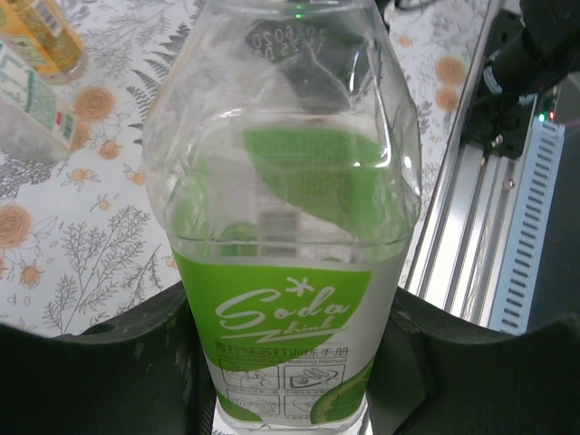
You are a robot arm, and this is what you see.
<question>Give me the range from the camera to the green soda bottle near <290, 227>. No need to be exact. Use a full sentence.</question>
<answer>The depth of the green soda bottle near <290, 227> is 71 mm.</answer>
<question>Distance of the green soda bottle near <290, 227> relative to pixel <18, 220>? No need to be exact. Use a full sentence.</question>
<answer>In the real scene, pixel <18, 220> and the green soda bottle near <290, 227> are separated by 370 mm, point to point.</answer>
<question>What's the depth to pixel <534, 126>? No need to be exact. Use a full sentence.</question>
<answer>From the look of it, pixel <534, 126> is 422 mm from the camera.</answer>
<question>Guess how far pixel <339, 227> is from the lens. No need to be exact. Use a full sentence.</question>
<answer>The camera's distance to pixel <339, 227> comes out to 71 mm.</answer>
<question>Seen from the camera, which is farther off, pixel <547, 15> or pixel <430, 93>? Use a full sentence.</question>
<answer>Seen from the camera, of pixel <547, 15> and pixel <430, 93> the further one is pixel <430, 93>.</answer>
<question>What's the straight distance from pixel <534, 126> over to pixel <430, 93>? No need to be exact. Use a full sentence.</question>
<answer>The estimated distance from pixel <430, 93> to pixel <534, 126> is 133 mm.</answer>
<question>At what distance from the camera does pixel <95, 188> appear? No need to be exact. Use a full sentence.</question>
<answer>Pixel <95, 188> appears at a camera distance of 351 mm.</answer>
